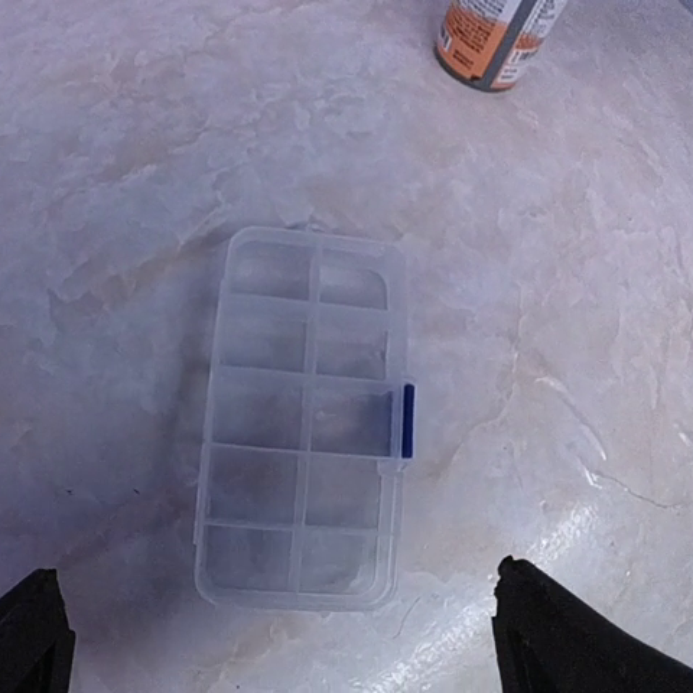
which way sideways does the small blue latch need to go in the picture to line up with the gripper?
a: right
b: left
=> b: left
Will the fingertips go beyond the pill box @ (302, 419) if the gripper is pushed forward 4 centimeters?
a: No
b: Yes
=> a: No
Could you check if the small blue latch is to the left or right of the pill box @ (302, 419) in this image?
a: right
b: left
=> a: right
